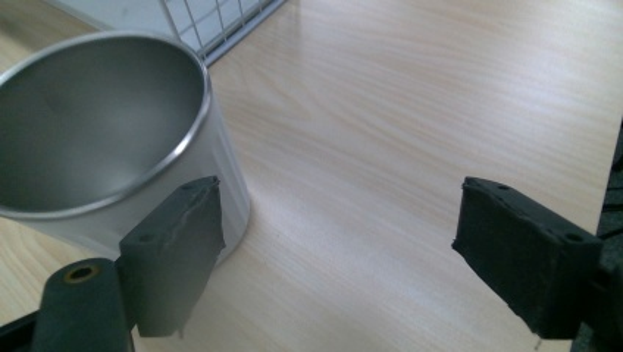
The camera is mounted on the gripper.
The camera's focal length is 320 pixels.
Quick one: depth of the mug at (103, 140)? about 0.160 meters
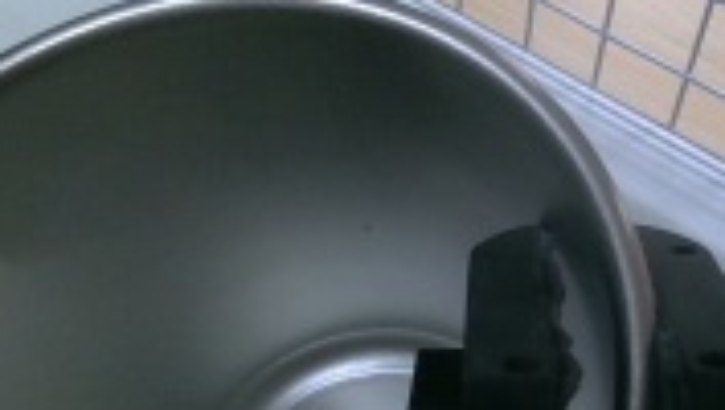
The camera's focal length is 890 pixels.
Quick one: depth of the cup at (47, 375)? about 0.154 meters
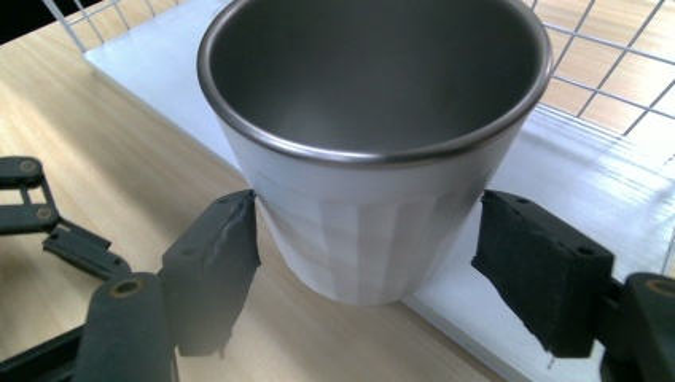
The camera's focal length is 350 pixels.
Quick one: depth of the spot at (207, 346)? about 0.072 meters
